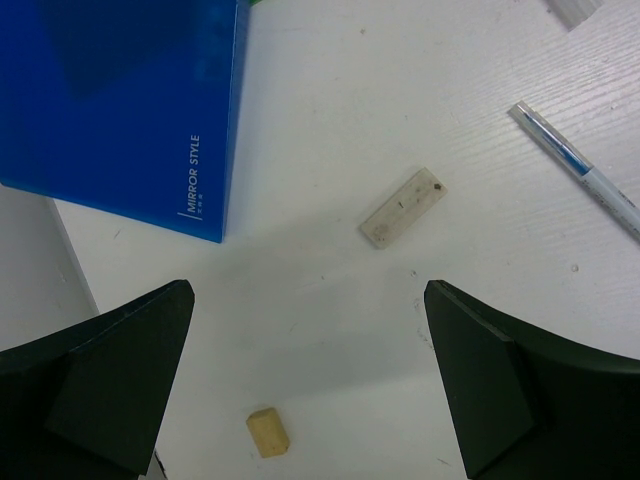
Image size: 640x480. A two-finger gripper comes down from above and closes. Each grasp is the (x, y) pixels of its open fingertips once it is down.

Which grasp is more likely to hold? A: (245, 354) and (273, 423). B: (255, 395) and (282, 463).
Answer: B

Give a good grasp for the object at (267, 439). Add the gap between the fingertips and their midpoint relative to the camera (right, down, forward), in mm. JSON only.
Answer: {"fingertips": [[246, 436], [294, 423]], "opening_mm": 45, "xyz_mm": [-41, 142, 300]}

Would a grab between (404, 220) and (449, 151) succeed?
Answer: No

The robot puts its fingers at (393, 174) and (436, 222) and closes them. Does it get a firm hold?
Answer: Yes

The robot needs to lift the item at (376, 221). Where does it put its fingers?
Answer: [[379, 183], [427, 233]]

